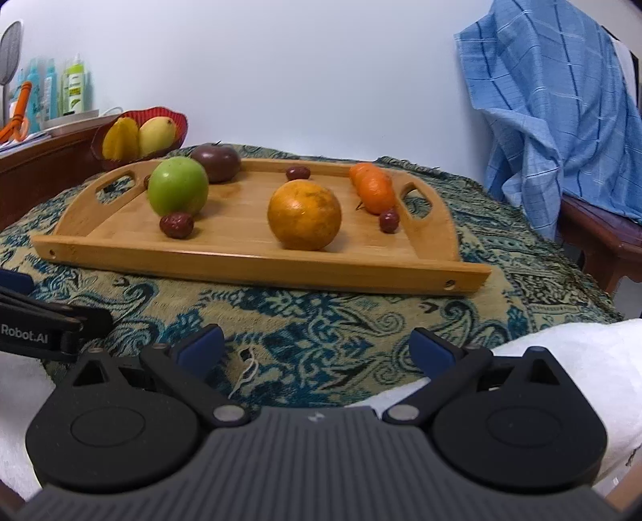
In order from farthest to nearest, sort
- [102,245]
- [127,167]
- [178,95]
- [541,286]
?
[178,95]
[127,167]
[541,286]
[102,245]

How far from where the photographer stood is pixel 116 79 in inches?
24.32

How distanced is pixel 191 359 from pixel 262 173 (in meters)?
0.339

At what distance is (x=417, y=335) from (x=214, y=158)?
31.2 centimetres

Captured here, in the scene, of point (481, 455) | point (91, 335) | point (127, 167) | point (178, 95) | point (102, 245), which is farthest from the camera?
point (178, 95)

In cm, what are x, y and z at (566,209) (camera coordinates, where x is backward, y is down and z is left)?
(-46.3, -9.7, -51.9)

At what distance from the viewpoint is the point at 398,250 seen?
0.238 meters

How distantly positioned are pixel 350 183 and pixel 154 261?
10.56 inches

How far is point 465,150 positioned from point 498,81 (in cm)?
22.2

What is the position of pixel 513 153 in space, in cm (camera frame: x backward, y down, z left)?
(-61.4, -26.2, -49.6)

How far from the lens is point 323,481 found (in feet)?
0.127

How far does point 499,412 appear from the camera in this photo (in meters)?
0.050

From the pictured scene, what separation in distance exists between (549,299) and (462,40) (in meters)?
0.672

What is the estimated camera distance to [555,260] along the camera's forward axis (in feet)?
0.928

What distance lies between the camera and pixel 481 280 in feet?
0.622

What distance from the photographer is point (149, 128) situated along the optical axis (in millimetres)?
462

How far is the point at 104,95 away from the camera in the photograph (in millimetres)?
638

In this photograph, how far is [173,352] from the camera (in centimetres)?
8.6

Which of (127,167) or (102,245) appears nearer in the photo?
(102,245)

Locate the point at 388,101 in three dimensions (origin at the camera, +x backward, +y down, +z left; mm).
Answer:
(-663, -386, -172)

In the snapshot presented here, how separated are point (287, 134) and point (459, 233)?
1.827 ft

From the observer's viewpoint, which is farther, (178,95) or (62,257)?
(178,95)

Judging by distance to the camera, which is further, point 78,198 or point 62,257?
point 78,198
